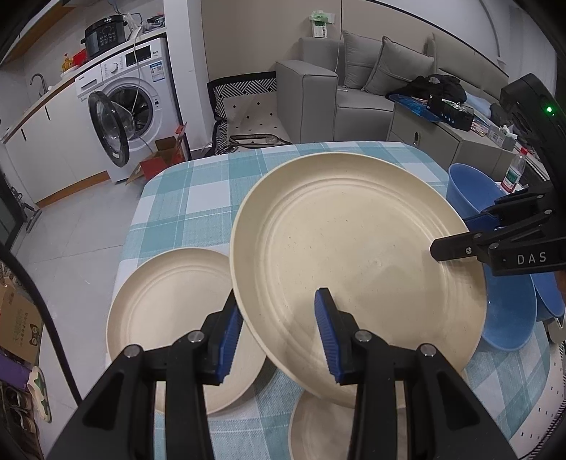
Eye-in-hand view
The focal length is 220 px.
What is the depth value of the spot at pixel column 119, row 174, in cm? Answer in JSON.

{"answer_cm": 116.1}

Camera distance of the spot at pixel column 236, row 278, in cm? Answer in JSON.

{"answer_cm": 11.0}

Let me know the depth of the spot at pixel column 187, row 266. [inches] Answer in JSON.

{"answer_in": 10.1}

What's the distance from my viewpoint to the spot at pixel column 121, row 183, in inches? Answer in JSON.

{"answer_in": 47.8}

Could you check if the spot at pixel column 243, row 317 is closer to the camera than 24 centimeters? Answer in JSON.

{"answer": true}

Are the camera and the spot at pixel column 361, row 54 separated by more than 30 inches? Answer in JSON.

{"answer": true}

